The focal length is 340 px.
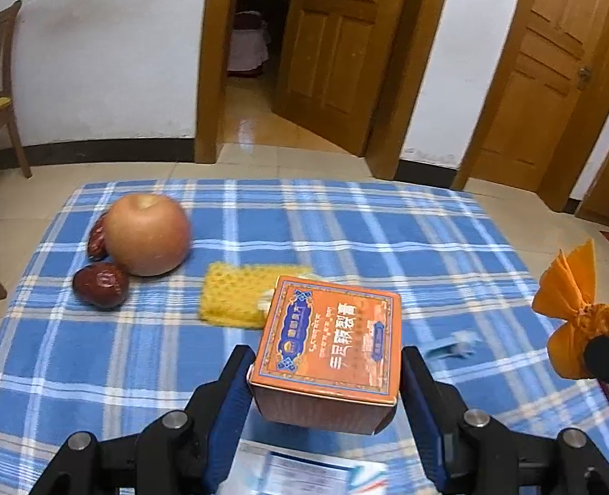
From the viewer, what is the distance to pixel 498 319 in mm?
284

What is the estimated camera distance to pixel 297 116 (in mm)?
2101

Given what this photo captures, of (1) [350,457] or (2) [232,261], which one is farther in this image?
(2) [232,261]

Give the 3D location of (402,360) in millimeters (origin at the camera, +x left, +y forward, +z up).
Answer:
(-33, 107, -38)

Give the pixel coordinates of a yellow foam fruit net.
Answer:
(235,296)

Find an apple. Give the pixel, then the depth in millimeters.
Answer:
[148, 234], 241 millimeters

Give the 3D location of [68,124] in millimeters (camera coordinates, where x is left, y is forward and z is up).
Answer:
(1166, 1316, 615)

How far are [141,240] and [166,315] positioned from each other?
6.0 cm

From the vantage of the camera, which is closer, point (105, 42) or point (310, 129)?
point (105, 42)

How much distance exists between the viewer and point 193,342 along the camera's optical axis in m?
0.230

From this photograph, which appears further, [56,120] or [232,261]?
[56,120]

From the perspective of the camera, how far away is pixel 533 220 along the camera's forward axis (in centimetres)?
169.1

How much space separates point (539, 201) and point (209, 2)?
7.425 feet

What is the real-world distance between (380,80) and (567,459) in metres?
1.790

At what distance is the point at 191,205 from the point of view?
35.5cm

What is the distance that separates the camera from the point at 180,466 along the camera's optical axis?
0.208ft

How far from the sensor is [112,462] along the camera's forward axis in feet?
0.203

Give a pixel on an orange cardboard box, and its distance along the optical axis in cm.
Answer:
(332, 351), 10.6 cm

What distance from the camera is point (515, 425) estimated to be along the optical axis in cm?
19.9

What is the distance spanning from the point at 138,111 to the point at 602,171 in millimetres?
2815

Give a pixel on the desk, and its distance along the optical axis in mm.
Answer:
(56, 399), 173 mm
